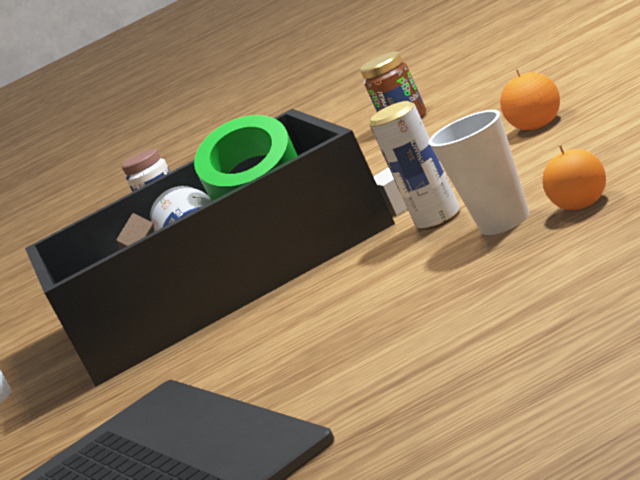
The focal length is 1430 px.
Work out how far the spot at pixel [396, 123] is from the camera's viewpoint.
[a] 1.04 meters
[b] 1.50 meters
=> b
Which one is deeper in the image, the jar at [390, 82] or the spot at pixel [270, 363]?
[a] the spot at pixel [270, 363]
[b] the jar at [390, 82]
=> b
What's the distance from my viewpoint to the cup at [482, 170]?
[a] 1.41 meters
[b] 2.28 meters
[c] 0.88 meters
[d] 3.68 meters
=> a
Please determine whether the spot at pixel [566, 316] is closer to the camera than the spot at pixel [146, 401].
[a] Yes
[b] No
=> a
Find the depth of the can at [414, 165].
[a] 1.52 meters
[b] 0.85 meters
[c] 0.47 meters
[d] 0.27 meters
=> a
